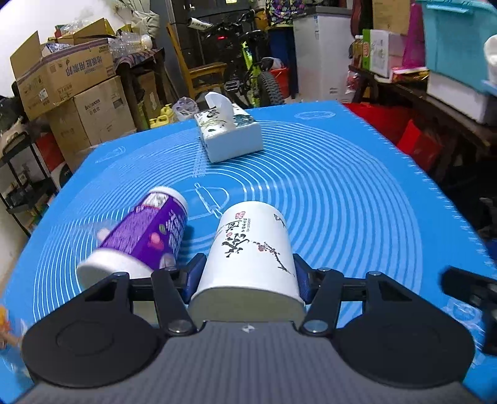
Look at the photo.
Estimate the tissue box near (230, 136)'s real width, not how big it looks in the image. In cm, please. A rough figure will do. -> 8 centimetres
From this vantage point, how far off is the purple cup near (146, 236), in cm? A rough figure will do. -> 16 centimetres
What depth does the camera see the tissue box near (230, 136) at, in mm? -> 330 millimetres
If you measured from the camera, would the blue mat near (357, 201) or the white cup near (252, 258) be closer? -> the white cup
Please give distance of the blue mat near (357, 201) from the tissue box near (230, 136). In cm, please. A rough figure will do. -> 20 centimetres
